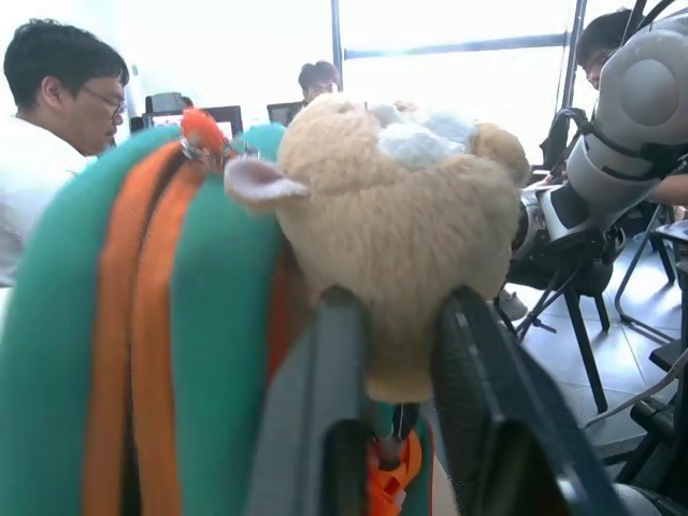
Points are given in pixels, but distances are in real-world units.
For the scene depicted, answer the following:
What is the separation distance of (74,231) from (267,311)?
4.9 cm

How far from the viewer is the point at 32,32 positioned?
0.836 metres

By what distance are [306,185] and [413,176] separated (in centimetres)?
2.2

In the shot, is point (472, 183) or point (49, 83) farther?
point (49, 83)

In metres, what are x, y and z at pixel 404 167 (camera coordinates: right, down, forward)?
(0.013, -0.019, 0.088)

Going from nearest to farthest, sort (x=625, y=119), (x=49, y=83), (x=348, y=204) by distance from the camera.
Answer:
(x=348, y=204)
(x=625, y=119)
(x=49, y=83)

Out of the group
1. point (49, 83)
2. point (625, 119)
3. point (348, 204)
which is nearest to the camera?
point (348, 204)

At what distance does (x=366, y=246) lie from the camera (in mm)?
83

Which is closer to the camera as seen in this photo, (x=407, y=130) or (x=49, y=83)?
(x=407, y=130)

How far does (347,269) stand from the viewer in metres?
0.084

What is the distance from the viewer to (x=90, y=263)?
0.310 ft

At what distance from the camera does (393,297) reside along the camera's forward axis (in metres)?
0.084

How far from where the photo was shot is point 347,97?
106 mm

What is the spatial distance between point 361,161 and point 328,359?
0.140 ft

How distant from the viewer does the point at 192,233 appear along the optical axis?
9.5cm

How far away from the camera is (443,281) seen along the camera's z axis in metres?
0.084

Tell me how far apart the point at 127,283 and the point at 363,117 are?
66 mm

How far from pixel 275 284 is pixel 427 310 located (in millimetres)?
35

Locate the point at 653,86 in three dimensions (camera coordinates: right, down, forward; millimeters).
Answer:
(178, -100, 240)

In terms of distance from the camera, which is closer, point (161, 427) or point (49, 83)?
point (161, 427)

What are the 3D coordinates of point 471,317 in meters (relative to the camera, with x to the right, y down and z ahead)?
(0.023, 0.010, 0.076)

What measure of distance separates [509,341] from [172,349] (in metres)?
0.067

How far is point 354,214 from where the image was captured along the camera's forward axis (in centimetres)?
8.5
